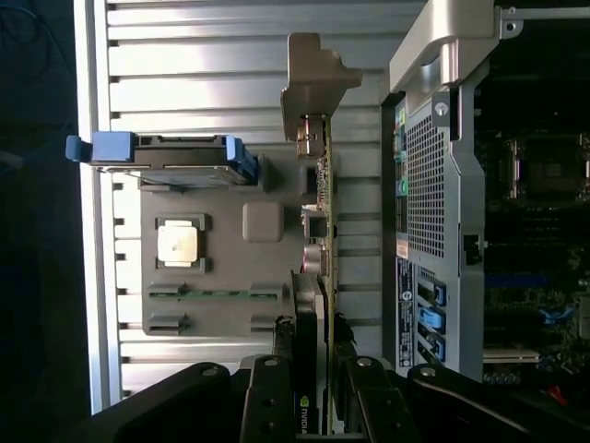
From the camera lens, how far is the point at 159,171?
25.8cm

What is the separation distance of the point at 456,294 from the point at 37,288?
61.84 inches

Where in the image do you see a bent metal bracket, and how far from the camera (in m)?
[313,77], 0.120 m

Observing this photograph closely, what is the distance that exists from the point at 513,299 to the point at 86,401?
5.022 ft

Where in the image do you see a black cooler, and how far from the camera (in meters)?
(309,318), 0.134 meters

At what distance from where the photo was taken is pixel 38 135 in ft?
4.416

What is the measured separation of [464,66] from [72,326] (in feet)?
5.073

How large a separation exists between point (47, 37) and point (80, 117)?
1.284 metres

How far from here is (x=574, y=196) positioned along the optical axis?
0.379m

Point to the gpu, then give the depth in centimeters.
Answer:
(323, 217), 14.8 centimeters

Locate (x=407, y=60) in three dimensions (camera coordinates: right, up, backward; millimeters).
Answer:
(92, 133, -290)

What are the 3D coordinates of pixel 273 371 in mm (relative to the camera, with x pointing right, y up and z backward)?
(-6, -41, -101)

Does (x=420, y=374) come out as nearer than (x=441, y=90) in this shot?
Yes

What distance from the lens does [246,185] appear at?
364mm

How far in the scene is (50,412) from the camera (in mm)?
1372

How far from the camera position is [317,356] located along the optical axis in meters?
0.132

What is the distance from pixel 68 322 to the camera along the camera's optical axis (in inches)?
53.45

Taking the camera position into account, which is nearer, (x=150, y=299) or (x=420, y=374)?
(x=420, y=374)

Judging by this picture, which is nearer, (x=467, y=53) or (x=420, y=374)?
(x=420, y=374)

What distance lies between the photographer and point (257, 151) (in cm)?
40.3
